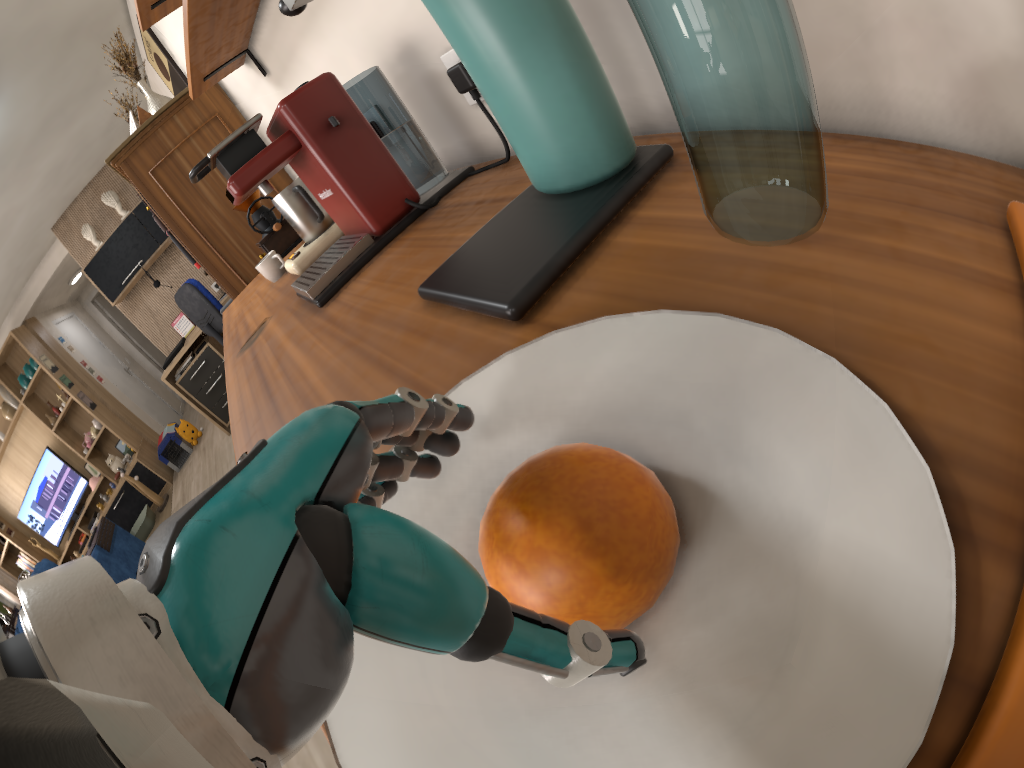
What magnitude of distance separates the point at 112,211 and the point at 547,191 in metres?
4.06

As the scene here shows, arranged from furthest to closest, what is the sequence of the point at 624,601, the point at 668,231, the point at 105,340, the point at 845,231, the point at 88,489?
the point at 105,340
the point at 88,489
the point at 668,231
the point at 845,231
the point at 624,601

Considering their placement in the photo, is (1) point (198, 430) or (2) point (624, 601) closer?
(2) point (624, 601)

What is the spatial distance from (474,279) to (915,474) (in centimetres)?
25.7

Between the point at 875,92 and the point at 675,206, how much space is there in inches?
8.06

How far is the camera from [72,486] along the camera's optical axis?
2.33m

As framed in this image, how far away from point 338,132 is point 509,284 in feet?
1.16

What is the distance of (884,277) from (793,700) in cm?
17.5

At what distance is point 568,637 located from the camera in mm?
67

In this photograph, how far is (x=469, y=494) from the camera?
0.549ft

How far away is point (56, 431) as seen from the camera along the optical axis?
215.4 centimetres

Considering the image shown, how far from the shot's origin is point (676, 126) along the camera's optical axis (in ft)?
1.07

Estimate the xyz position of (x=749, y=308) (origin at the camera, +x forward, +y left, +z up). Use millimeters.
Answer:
(162, -106, 34)

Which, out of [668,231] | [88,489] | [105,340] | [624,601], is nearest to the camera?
[624,601]

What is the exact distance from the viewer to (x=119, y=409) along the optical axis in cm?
286.2

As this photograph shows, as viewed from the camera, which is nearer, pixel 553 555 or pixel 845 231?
pixel 553 555

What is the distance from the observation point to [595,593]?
0.314 feet

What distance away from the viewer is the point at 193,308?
211.5 centimetres

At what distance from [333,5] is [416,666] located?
0.79m

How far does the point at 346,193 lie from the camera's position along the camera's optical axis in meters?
0.44

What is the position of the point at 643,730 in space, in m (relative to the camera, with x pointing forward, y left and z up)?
(0.081, -0.036, -0.095)

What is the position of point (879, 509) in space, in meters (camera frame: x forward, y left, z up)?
(0.079, -0.103, -0.035)

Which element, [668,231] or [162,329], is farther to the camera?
[162,329]
